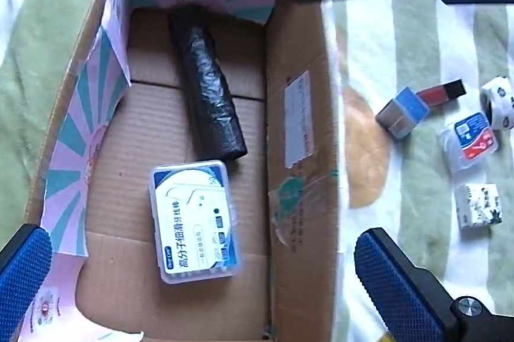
### the move from the black roll at [215, 123] to the cardboard box at [251, 332] in camera left/right, up/down, forward/back?
27 mm right / 164 mm down / 49 mm back

### With fingers that open to 60 mm, is the black roll narrow enough for the gripper to close around it?
Yes

